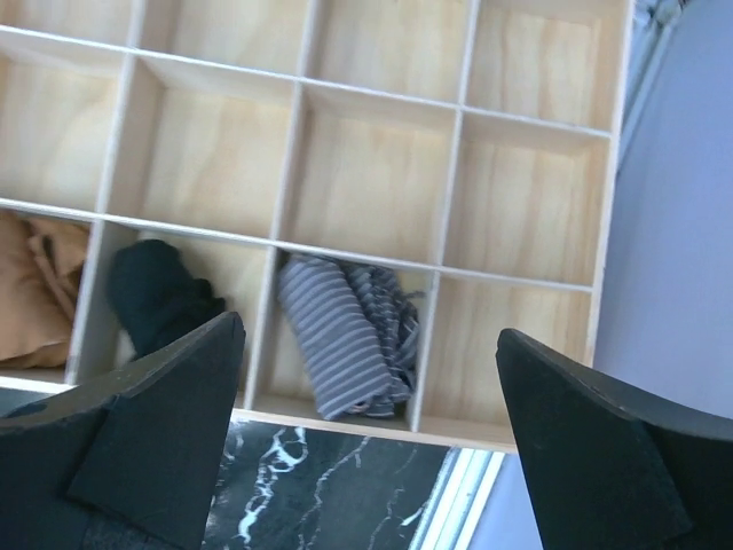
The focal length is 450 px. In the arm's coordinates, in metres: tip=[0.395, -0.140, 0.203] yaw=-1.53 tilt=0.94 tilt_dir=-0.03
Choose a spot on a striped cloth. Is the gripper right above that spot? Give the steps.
Striped cloth: at (352, 317)
Spot straight below the gripper: (346, 324)
Offset right in the image ≈ 0.004 m
Offset up in the image ≈ 0.004 m
Image right, in the arm's axes = (cos(yaw), sin(yaw)) = (cos(-1.53), sin(-1.53)) = (0.041, -0.999)
Image up, in the arm's axes = (-sin(yaw), cos(yaw)) = (0.999, 0.041)
Move = offset right × image right + offset up × image up = 0.004 × (0.041, -0.999) + 0.004 × (0.999, 0.041) = (0.004, -0.004) m
Target = tip + move = (0.395, -0.140) + (0.004, -0.004) = (0.399, -0.144) m
Length of the move = √(0.004² + (-0.004)²) = 0.006 m
Lined up (within 0.02 m)? 0.006 < 0.02, so yes
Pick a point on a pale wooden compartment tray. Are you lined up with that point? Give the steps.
Pale wooden compartment tray: at (431, 140)
Spot straight below the gripper: (346, 324)
Offset right in the image ≈ 0.067 m
Offset up in the image ≈ 0.138 m
Image right, in the arm's axes = (cos(yaw), sin(yaw)) = (cos(-1.53), sin(-1.53)) = (0.041, -0.999)
Image up, in the arm's axes = (-sin(yaw), cos(yaw)) = (0.999, 0.041)
Move = offset right × image right + offset up × image up = 0.067 × (0.041, -0.999) + 0.138 × (0.999, 0.041) = (0.141, -0.061) m
Target = tip + move = (0.395, -0.140) + (0.141, -0.061) = (0.536, -0.201) m
Length of the move = √(0.141² + (-0.061)²) = 0.154 m
Lined up (within 0.02 m)? 0.154 ≥ 0.02, so no
